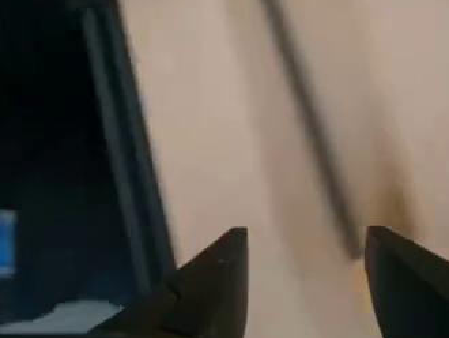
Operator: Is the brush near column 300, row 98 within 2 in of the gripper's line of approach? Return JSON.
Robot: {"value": true}
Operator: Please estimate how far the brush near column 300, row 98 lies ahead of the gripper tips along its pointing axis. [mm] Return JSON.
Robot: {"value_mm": 70}
